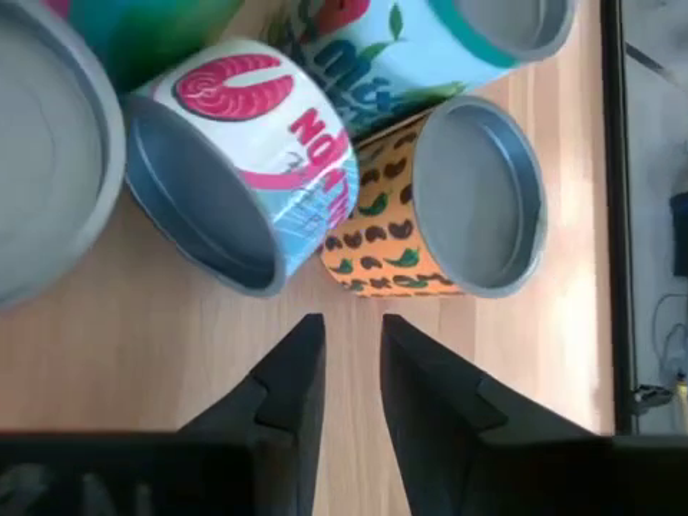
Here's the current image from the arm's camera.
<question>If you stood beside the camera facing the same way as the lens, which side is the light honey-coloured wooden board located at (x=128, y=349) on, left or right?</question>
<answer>left</answer>
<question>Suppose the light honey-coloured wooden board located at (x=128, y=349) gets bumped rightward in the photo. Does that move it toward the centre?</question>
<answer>yes</answer>
